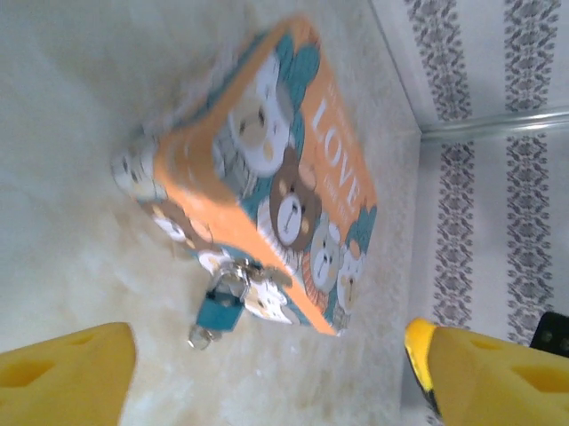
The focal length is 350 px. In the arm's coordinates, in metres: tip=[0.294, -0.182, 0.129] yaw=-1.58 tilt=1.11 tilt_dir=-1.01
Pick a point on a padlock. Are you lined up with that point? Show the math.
Padlock: pixel (222, 305)
Where the gripper would land, going straight down: (55, 297)
Offset right in the picture ≈ 0.084 m
Offset up in the picture ≈ -0.015 m
Picture right, in the arm's axes = (cos(yaw), sin(yaw)) = (cos(-1.58), sin(-1.58)) = (-0.009, -1.000)
Picture up, in the arm's axes = (-sin(yaw), cos(yaw)) = (1.000, -0.009)
Move = offset right × picture right + offset up × picture up = 0.084 × (-0.009, -1.000) + (-0.015) × (1.000, -0.009) = (-0.016, -0.084) m
Goal = tip + move = (0.294, -0.182) + (-0.016, -0.084) = (0.278, -0.266) m
Length of the move = √((-0.016)² + (-0.084)²) = 0.086 m
Lined up (within 0.02 m)? 0.086 ≥ 0.02, so no
